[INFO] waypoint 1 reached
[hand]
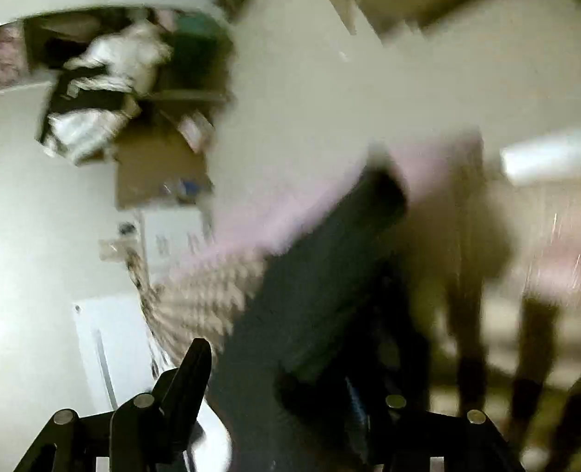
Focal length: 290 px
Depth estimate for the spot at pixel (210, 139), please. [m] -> 2.03
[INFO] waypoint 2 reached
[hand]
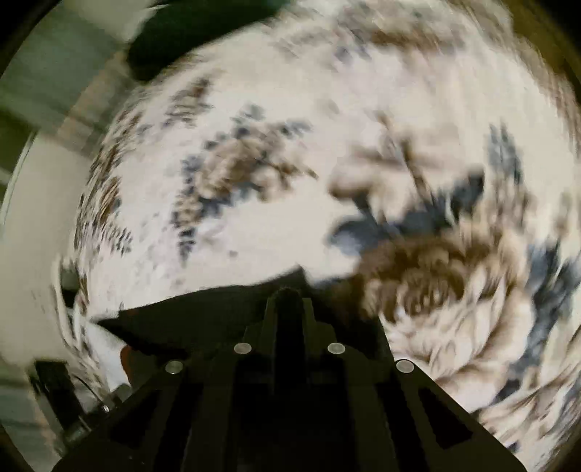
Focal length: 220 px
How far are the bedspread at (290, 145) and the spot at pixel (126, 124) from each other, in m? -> 0.88
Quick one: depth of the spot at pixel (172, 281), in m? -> 0.29
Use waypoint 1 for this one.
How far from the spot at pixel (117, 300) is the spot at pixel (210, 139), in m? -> 1.38
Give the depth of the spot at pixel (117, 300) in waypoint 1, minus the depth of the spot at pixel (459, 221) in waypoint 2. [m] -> 1.58
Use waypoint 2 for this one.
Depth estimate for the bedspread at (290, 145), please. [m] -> 0.26
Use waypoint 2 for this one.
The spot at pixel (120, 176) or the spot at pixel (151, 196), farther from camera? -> spot at pixel (120, 176)
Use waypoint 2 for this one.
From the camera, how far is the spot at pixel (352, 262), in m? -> 0.20
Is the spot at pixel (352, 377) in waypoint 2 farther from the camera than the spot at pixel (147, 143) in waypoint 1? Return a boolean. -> False
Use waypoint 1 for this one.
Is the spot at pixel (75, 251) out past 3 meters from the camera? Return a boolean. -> False
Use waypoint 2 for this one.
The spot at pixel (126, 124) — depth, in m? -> 0.66
